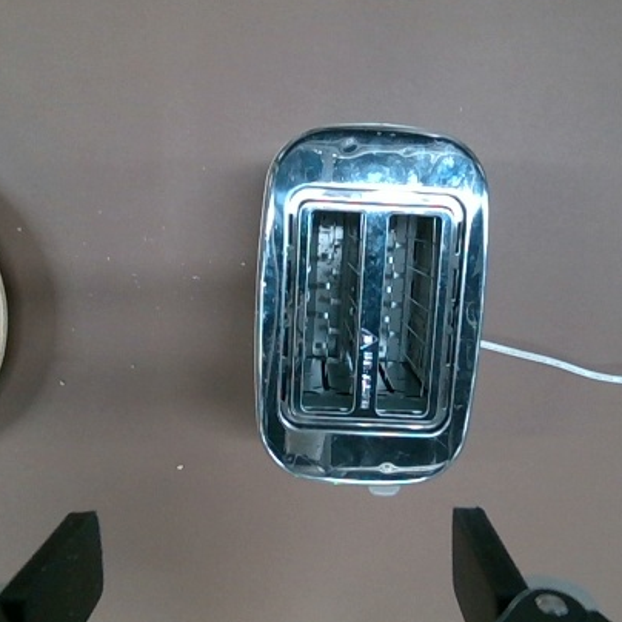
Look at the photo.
How far are you from the silver two-slot toaster at pixel (371, 262)? Measure from the fingertips. Give it in m.
=> It measures 0.258 m.
